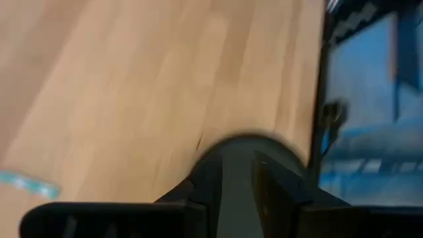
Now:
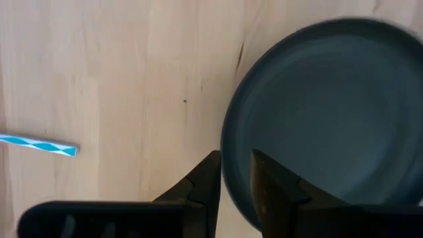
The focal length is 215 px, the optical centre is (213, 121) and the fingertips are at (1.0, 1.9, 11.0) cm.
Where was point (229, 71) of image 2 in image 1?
[191, 149]
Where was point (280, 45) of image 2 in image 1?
[230, 138]
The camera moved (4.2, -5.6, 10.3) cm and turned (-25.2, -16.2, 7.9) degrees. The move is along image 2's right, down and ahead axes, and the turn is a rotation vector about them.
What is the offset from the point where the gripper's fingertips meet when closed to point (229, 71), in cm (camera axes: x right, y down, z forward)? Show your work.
Match in image 1: (191, 149)
Lens distortion: small
Without the rotation = (191, 149) rotated by (25.2, 16.2, -7.9) degrees = (251, 50)
Parallax in x = 251 - 229 = 22 px
Pixels from centre = 251 - 213 = 38 px
Depth = (focal length * move right - pixels from centre * move ahead) / parallax = (215 * 4.2 - 38 * 10.3) / 22 = (903 - 391.4) / 22 = 511.6 / 22 = 23.3 cm
Right of the camera = (x - centre x) * depth / focal length = (229 - 213) * 23.3 / 215 = 1.7 cm
Down from the camera = (y - centre y) * depth / focal length = (71 - 121) * 23.3 / 215 = -5.4 cm
Offset = (right, down, depth) - fingertips = (1.7, -5.4, 23.3) - (1.0, 1.9, 11.0) = (0.7, -7.3, 12.3) cm
Would closing now pinch that exact spot? no
